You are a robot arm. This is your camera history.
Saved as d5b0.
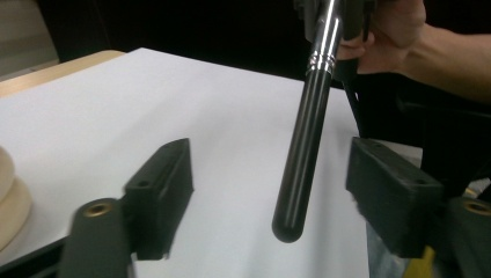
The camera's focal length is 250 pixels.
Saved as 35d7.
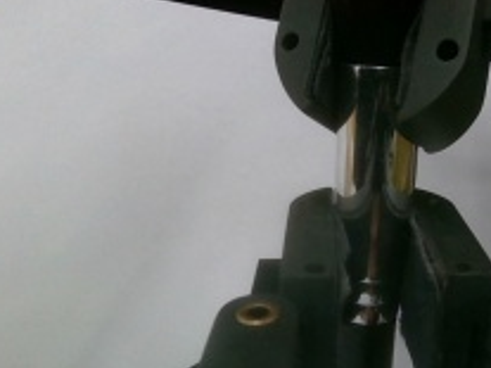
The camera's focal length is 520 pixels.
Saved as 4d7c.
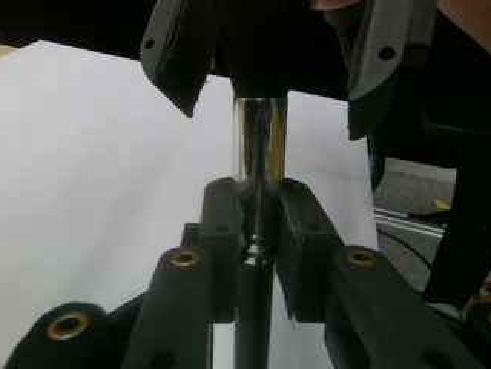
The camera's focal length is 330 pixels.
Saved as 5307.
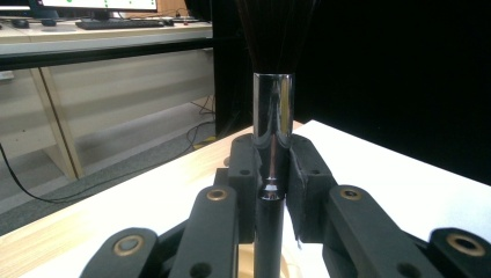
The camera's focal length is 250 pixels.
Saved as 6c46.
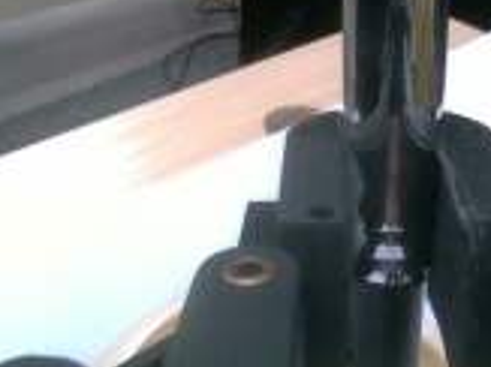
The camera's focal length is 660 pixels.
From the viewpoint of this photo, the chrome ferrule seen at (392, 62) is 8.3 cm away.
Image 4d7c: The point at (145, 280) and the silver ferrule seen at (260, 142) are 16.3 cm apart.
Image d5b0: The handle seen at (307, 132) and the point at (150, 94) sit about 36.2 cm from each other.
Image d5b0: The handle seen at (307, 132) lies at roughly 10.1 cm from the camera.
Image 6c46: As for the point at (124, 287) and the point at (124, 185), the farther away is the point at (124, 185).
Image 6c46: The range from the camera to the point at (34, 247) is 31.6 cm.
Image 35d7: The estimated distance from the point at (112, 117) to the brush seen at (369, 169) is 29.1 cm.
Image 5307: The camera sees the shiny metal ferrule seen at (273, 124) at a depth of 8.7 cm.
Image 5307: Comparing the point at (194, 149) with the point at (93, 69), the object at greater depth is the point at (194, 149).
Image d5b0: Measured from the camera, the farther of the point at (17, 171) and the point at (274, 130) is the point at (274, 130).
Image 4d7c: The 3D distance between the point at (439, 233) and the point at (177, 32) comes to 143.5 cm.
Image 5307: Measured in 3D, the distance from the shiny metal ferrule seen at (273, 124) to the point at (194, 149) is 168.0 cm.
